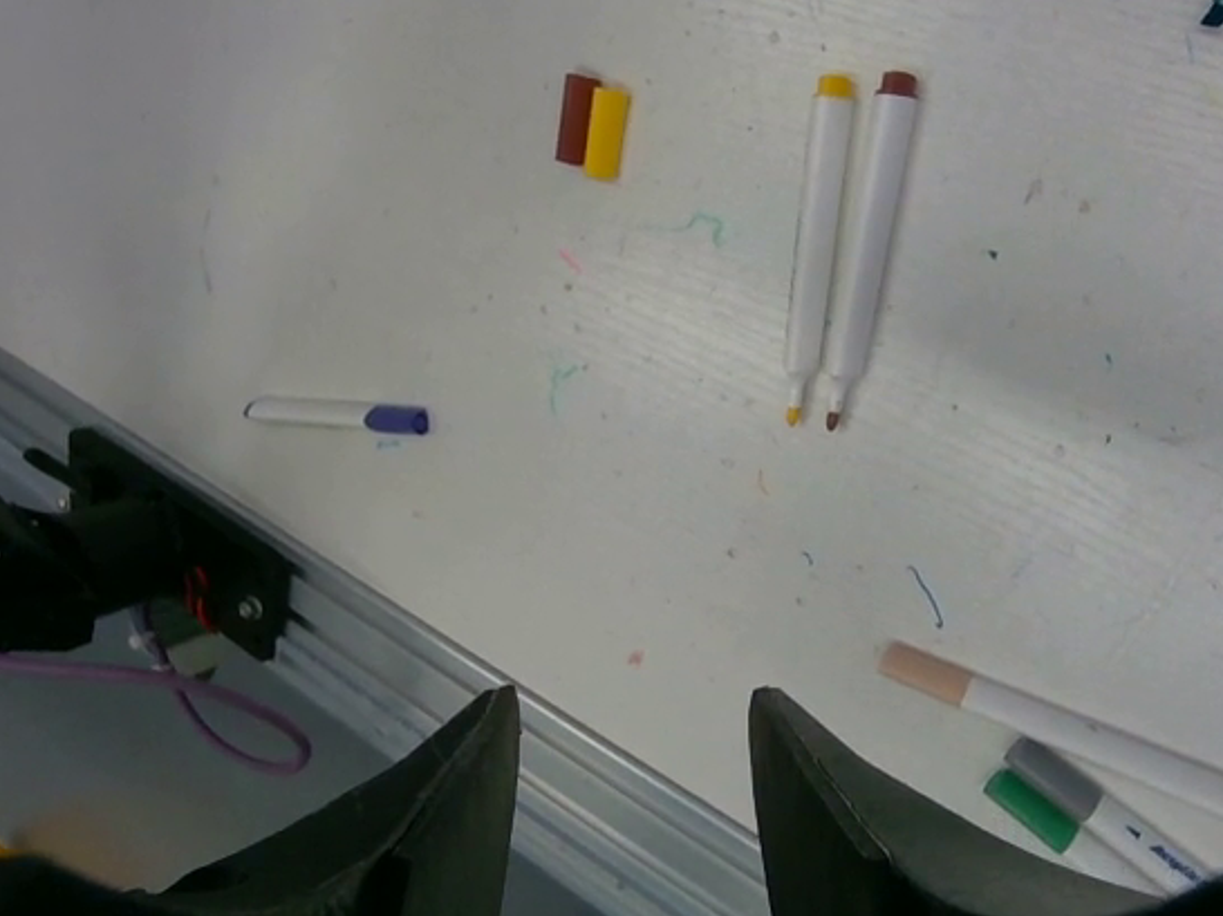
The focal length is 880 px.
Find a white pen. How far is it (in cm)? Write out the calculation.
Pixel: (894, 106)
Edges: (830, 429), (900, 73)
Size in pixels = sqrt((900 - 830)^2 + (429 - 73)^2) = 363 px
Real size: about 11.2 cm
Distance from the camera = focal length * real size / size in pixels = 880 * 11.2 / 363 = 27.2 cm
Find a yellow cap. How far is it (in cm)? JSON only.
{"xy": [834, 83], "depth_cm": 27.4}
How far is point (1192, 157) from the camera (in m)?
0.237
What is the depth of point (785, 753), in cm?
11.5
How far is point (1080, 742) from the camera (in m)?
0.288
